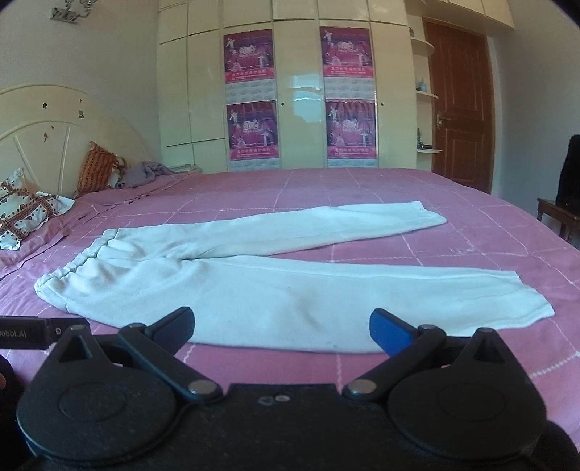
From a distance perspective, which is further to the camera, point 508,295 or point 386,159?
point 386,159

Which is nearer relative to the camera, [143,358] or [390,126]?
[143,358]

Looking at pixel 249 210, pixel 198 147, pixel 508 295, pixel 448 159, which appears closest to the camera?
pixel 508 295

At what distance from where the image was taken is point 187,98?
1.797 meters

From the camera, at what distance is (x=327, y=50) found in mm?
1614

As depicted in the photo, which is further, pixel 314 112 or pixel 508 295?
pixel 314 112

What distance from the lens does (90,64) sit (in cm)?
96.8

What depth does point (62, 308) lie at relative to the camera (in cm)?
30.0

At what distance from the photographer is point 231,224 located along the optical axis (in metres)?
0.577

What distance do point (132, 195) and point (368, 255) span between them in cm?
104.2

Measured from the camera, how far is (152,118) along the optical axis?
1.768 meters

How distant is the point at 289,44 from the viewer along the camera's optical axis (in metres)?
1.608

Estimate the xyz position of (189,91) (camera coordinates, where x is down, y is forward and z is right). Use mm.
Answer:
(-1225, 1774, -755)

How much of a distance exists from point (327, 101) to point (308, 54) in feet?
1.351

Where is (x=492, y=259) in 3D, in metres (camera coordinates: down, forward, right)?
(0.020, 0.385, 0.373)

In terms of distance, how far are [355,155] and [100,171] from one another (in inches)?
68.27

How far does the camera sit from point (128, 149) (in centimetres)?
149.9

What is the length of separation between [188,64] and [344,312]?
7.236 ft

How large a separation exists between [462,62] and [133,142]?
310.9cm

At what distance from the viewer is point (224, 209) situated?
73.2 centimetres

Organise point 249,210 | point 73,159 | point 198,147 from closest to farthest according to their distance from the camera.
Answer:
1. point 249,210
2. point 73,159
3. point 198,147

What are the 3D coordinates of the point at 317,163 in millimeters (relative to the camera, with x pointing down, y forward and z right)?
(-649, 1995, 247)

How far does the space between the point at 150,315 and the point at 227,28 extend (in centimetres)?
218.1
